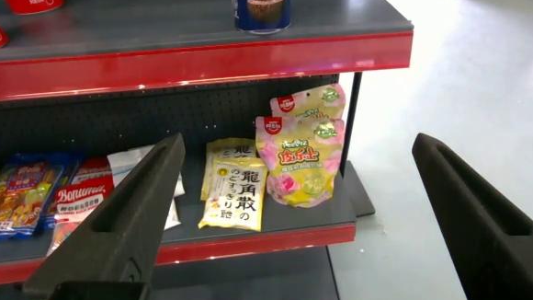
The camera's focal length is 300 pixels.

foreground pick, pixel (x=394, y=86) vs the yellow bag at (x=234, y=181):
the yellow bag at (x=234, y=181)
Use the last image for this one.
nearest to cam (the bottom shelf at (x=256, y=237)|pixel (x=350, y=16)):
pixel (x=350, y=16)
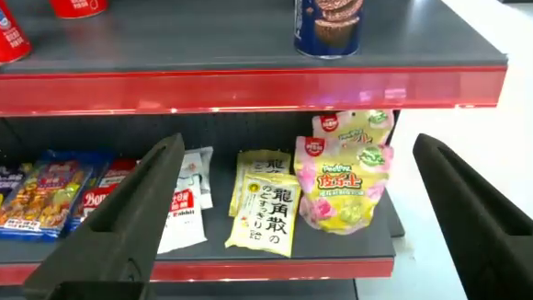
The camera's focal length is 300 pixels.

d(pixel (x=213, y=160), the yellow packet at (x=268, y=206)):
9 inches
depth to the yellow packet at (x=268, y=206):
25 inches
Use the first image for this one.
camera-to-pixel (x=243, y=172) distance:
28 inches
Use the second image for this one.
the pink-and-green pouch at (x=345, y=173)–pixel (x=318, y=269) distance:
8 inches
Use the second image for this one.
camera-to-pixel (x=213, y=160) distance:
31 inches
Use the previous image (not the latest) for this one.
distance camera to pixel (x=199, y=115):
31 inches
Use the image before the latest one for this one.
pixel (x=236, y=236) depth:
25 inches
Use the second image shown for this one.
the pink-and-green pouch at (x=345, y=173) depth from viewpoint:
21 inches
